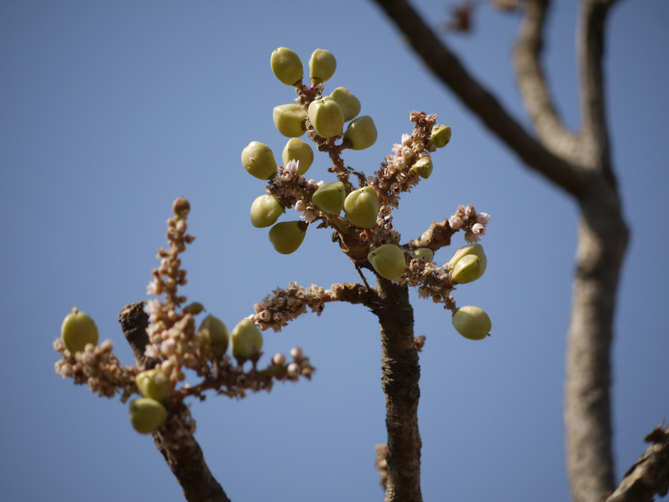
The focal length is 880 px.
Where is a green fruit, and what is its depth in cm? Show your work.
Position in the image: (245, 340)
Endpoints: (243, 362), (247, 318)
Span in pixels = √((247 − 243)² + (362 − 318)²) = 44 px
True span ≈ 1.6 cm
Depth = focal length × true span / span in pixels = 880 × 1.6 / 44 = 32.0 cm
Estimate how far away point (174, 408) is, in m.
0.315
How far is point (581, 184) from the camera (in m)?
0.265
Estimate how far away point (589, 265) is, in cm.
26.4
